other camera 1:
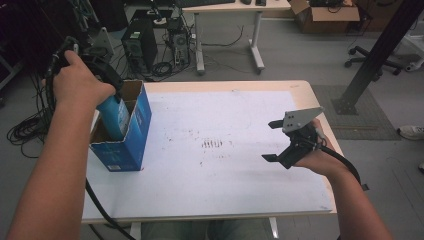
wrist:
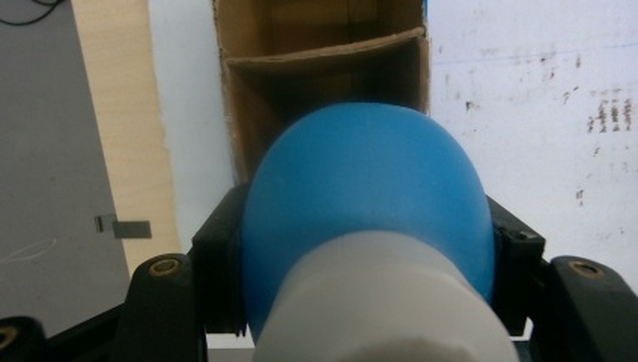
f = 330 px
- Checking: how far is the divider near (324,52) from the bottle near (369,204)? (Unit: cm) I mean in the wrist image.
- 10.6 cm
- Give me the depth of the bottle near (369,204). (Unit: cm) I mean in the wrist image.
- 6.6 cm
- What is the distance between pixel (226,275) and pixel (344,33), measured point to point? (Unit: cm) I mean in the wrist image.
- 27.8 cm
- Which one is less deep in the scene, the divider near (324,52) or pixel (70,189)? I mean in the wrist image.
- The divider near (324,52)
